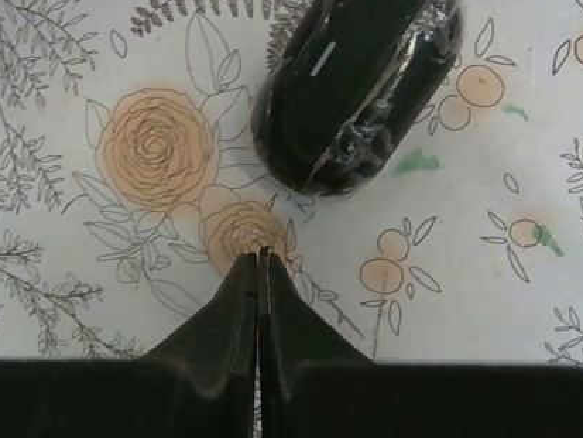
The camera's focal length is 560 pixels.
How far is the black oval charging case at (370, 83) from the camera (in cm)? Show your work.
Physical size: about 3.8 cm
Endpoints: (294, 36), (420, 114)
Size in pixels = sqrt((420 - 294)^2 + (114 - 36)^2) = 148 px
Distance from the camera = focal length * physical size / size in pixels = 560 * 3.8 / 148 = 14.4 cm
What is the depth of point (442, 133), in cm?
15.7
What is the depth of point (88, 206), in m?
0.186
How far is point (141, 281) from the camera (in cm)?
18.4
